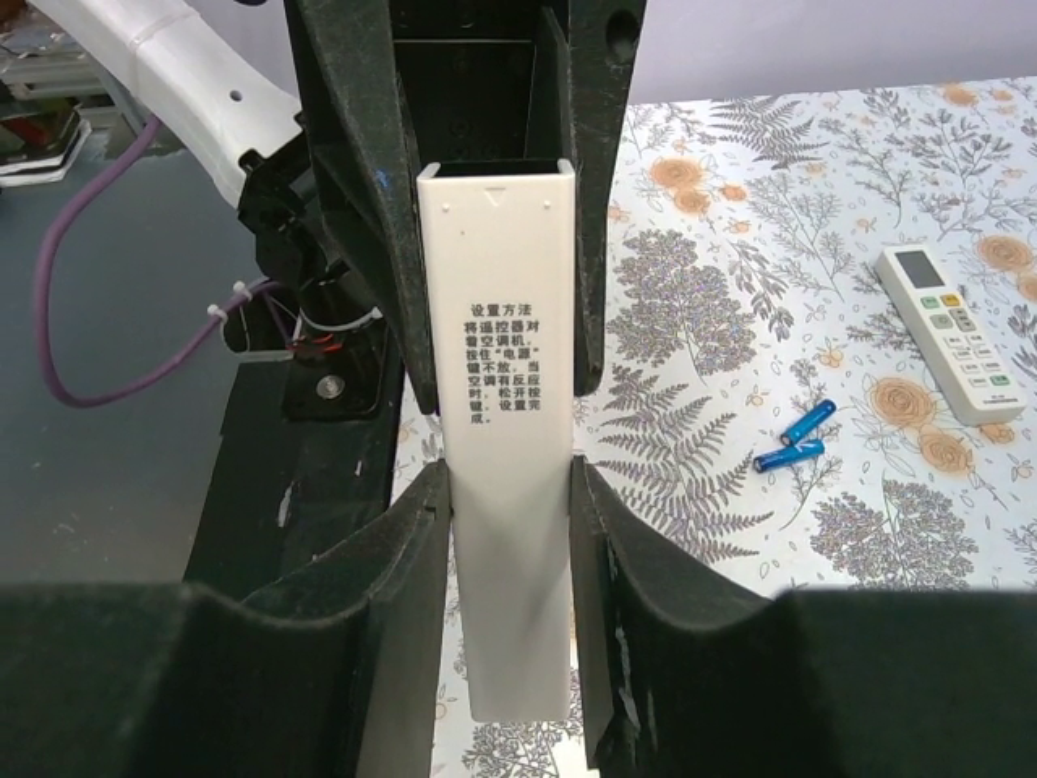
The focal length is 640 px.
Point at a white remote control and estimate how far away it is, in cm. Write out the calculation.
Position in the image: (981, 389)
Edges: (923, 351), (973, 318)
Apparent size = sqrt((973 - 923)^2 + (351 - 318)^2) = 60 px
Real size ≈ 3.8 cm
Depth = focal length * real size / apparent size = 640 * 3.8 / 60 = 40.5 cm
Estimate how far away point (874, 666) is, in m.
0.032
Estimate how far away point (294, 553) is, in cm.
38.7
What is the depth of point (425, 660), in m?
0.086
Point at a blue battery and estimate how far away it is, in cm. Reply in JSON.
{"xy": [827, 406], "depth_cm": 40.7}
